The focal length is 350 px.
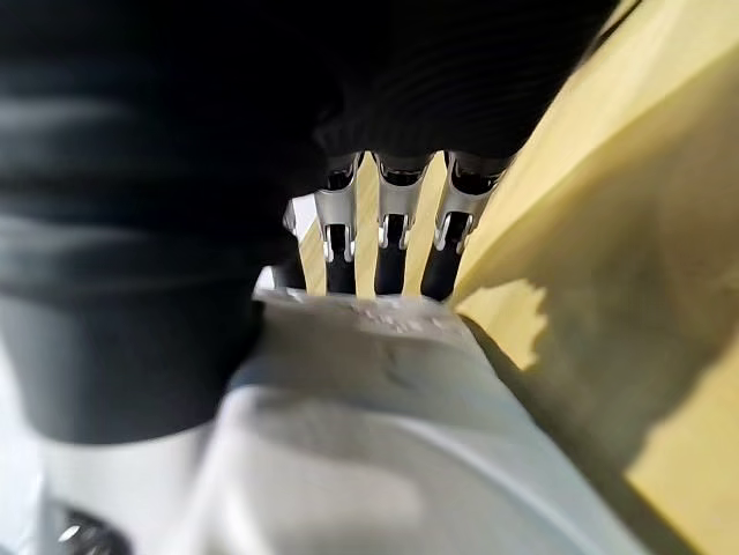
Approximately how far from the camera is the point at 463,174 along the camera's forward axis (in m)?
0.106

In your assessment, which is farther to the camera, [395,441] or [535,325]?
[535,325]

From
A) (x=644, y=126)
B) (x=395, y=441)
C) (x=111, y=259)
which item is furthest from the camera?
(x=644, y=126)

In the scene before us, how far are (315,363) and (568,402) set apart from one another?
2.38 inches

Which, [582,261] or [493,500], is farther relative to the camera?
[582,261]

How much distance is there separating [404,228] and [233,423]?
0.092 metres

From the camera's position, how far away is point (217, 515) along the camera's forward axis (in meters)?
0.054

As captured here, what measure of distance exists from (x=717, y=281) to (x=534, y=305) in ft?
0.144

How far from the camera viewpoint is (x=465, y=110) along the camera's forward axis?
6.4 cm

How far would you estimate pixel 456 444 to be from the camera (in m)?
0.069

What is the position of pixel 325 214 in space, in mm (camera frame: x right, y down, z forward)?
(-11, -26, 120)

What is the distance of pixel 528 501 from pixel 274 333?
0.061 meters

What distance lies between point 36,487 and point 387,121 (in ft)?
0.299

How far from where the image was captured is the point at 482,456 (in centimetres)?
6.8

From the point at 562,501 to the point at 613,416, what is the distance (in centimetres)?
2.1

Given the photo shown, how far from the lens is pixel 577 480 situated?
0.226 ft

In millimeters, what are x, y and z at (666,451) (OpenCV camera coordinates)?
(55, 29, 62)

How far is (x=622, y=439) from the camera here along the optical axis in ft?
0.226

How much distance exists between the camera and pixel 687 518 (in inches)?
2.17

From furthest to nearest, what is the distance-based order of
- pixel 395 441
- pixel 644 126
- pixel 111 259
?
pixel 644 126
pixel 395 441
pixel 111 259

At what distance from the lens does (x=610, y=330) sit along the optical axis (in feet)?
0.260

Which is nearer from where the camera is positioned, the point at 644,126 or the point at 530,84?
the point at 530,84

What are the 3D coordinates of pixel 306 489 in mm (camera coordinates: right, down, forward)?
(-8, 32, 57)
